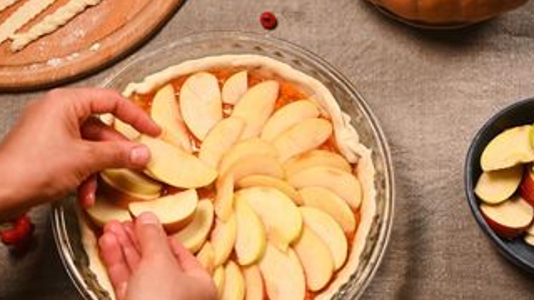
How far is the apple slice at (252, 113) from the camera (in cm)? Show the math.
Edges: (276, 80), (239, 140)
Actual size ~ 4.9 cm
Size in the image = sqrt((276 - 239)**2 + (140 - 80)**2) = 70 px
Focal length ~ 1070 px
Depth = focal length * actual size / size in the image = 1070 * 4.9 / 70 = 74.9 cm
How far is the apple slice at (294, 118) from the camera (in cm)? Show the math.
Edges: (260, 134), (317, 103)
Actual size ~ 4.5 cm
Size in the image = sqrt((317 - 260)**2 + (134 - 103)**2) = 65 px
Depth = focal length * actual size / size in the image = 1070 * 4.5 / 65 = 74.1 cm
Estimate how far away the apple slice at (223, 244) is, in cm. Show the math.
Edges: (230, 215), (221, 265)
Actual size ~ 3.3 cm
Size in the image = sqrt((230 - 221)**2 + (265 - 215)**2) = 51 px
Depth = focal length * actual size / size in the image = 1070 * 3.3 / 51 = 69.2 cm
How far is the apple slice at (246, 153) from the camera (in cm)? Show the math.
Edges: (218, 167), (275, 149)
Actual size ~ 4.0 cm
Size in the image = sqrt((275 - 218)**2 + (167 - 149)**2) = 60 px
Depth = focal length * actual size / size in the image = 1070 * 4.0 / 60 = 71.3 cm
